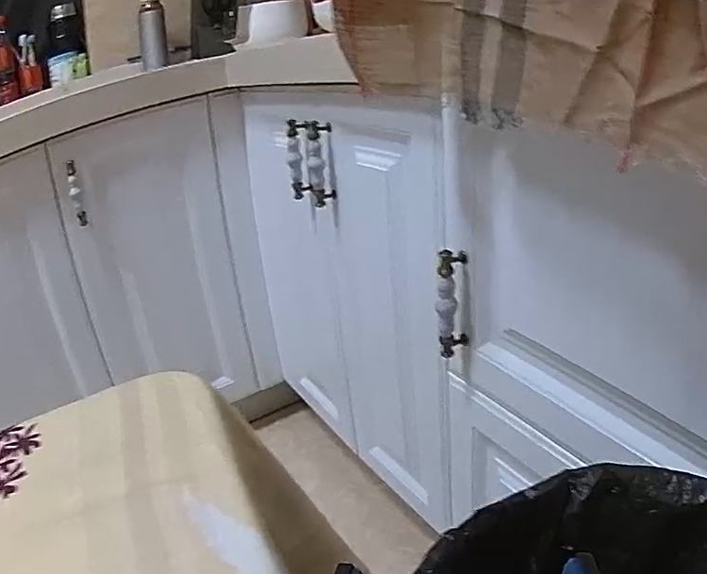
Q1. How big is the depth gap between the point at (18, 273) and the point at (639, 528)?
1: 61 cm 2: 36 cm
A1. 1

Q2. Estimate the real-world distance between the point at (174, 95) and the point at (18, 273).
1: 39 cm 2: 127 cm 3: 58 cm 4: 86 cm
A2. 1

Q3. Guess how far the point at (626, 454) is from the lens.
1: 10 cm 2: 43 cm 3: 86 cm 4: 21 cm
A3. 2

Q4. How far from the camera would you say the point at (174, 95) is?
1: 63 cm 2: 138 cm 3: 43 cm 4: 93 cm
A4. 4

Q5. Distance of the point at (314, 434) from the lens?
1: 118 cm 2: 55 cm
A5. 1

